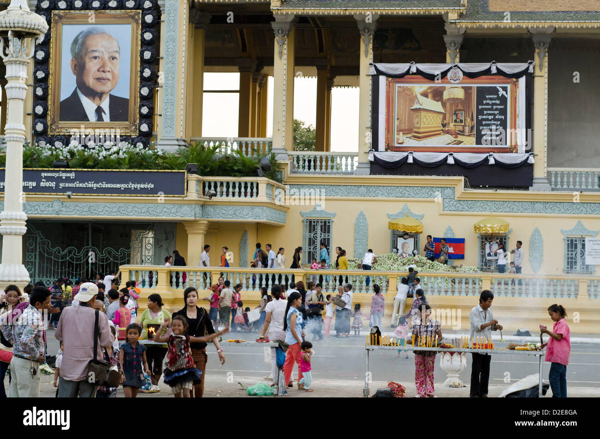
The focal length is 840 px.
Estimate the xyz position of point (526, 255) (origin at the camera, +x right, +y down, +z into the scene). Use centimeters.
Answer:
(785, 125, 2914)

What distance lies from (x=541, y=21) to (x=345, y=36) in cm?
1131

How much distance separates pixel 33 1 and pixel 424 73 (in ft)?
48.6

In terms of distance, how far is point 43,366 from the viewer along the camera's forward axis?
1507 centimetres

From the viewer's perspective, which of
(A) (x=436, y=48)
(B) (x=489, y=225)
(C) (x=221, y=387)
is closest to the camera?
(C) (x=221, y=387)

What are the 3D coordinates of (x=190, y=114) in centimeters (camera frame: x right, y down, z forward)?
(-413, -394, 3162)

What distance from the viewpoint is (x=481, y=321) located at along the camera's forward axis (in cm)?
1294

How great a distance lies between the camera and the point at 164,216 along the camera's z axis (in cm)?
2741

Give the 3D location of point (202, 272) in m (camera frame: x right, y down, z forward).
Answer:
(-2.86, 1.56, 24.77)

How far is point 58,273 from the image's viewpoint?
94.9 feet

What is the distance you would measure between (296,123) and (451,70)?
1664 inches

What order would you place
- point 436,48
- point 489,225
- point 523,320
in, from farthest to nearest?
point 436,48 > point 489,225 > point 523,320

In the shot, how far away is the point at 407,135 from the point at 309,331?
419 inches

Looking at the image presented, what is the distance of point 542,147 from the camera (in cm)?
2975

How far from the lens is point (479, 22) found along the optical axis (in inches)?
1179

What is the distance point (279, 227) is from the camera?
30.2 meters

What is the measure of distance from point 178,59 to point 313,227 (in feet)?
25.7

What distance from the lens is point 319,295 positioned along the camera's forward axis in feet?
72.4

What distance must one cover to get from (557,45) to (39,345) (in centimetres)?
2962

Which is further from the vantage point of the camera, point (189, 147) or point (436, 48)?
point (436, 48)

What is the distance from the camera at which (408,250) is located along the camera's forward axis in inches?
1151

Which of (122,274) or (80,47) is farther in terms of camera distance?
(80,47)

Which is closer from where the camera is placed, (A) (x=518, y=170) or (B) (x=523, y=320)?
(B) (x=523, y=320)
